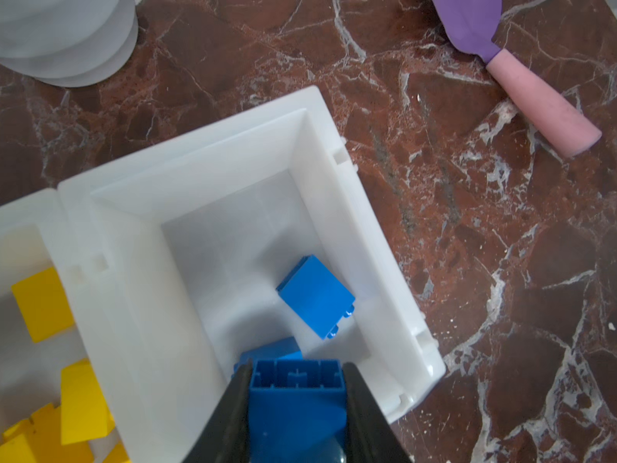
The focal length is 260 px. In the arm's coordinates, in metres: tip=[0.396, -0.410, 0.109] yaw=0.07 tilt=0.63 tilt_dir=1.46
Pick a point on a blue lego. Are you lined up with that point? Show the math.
Blue lego: at (296, 404)
Spot straight below the gripper: (296, 380)
Gap right in the image: about -0.001 m
Gap up in the image: about -0.002 m
Image right, in the arm's axes = (cos(yaw), sin(yaw)) = (cos(0.07), sin(0.07)) = (0.998, 0.070)
Image up, in the arm's axes = (-sin(yaw), cos(yaw)) = (-0.070, 0.998)
Move = gap right * image right + gap up * image up = -0.001 * (0.998, 0.070) + (-0.002) * (-0.070, 0.998) = (-0.001, -0.002) m
Goal = tip + move = (0.396, -0.410) + (-0.001, -0.002) = (0.395, -0.412) m
Distance to move = sqrt((-0.001)^2 + (-0.002)^2) = 0.002 m
Lined up (within 0.02 m)? 0.002 < 0.02, so yes
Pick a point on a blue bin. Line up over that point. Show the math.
Blue bin: at (334, 192)
Spot straight below the gripper: (296, 380)
Gap right in the image: about 0.023 m
Gap up in the image: about 0.075 m
Image right, in the arm's axes = (cos(yaw), sin(yaw)) = (cos(0.07), sin(0.07)) = (0.998, 0.070)
Image up, in the arm's axes = (-sin(yaw), cos(yaw)) = (-0.070, 0.998)
Move = gap right * image right + gap up * image up = 0.023 * (0.998, 0.070) + 0.075 * (-0.070, 0.998) = (0.018, 0.076) m
Goal = tip + move = (0.396, -0.410) + (0.018, 0.076) = (0.414, -0.334) m
Distance to move = sqrt(0.018^2 + 0.076^2) = 0.078 m
Lined up before the move (within 0.02 m)? 0.078 >= 0.02, so no
